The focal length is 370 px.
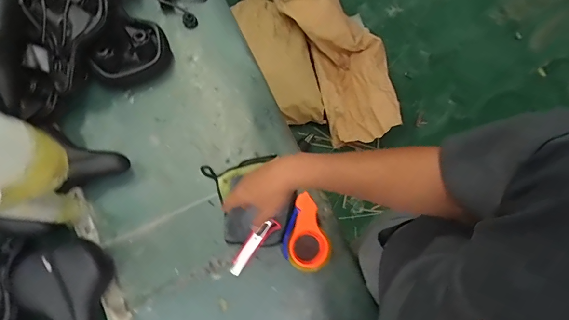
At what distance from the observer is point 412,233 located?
2.018 ft

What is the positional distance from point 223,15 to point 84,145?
47.4 cm

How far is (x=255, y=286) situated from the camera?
81.5cm

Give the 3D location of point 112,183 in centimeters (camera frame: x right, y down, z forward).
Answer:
(-39.4, 5.5, 84.2)

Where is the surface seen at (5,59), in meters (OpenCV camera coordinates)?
(-0.553, -0.199, 0.730)

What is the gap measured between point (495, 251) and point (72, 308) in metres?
0.75

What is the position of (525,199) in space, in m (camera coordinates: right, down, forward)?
(0.167, 0.028, 0.255)

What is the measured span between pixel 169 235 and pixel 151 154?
191 mm

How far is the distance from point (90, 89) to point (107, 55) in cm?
12.7

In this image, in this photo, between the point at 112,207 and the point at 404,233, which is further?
the point at 112,207

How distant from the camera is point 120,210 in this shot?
83.3cm

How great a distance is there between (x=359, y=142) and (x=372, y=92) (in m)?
0.23

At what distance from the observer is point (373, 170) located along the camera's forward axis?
0.51m

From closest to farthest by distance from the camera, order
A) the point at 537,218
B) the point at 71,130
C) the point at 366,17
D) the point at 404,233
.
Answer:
the point at 537,218
the point at 404,233
the point at 71,130
the point at 366,17

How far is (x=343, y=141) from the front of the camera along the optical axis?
61.16 inches

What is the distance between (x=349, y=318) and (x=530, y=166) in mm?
634

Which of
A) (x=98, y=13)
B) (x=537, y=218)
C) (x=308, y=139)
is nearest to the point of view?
(x=537, y=218)

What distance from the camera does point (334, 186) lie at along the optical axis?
52.4 centimetres

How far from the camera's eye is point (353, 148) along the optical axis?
1660 millimetres

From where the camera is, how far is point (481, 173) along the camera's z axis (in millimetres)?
365

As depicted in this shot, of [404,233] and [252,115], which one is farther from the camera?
[252,115]

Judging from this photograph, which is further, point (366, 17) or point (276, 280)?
point (366, 17)

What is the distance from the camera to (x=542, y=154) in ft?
0.80
